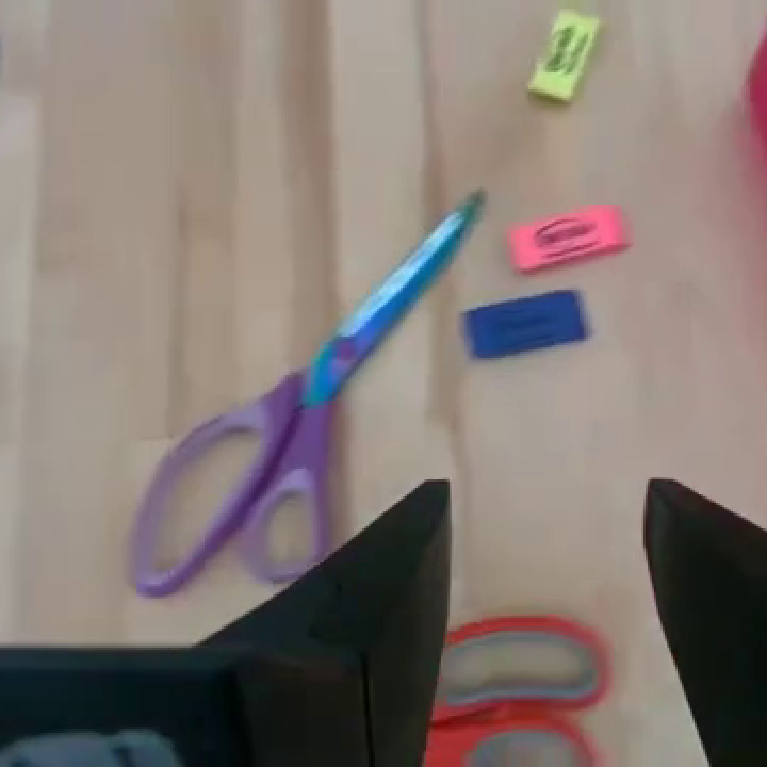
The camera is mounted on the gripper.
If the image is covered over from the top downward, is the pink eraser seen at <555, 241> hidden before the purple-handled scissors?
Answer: yes
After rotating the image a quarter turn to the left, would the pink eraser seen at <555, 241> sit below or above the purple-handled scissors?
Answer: above
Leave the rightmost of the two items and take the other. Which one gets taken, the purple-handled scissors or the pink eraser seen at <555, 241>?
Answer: the purple-handled scissors
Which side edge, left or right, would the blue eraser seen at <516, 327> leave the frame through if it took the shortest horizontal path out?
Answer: right
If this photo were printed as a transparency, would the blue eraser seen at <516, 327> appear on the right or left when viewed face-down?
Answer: left
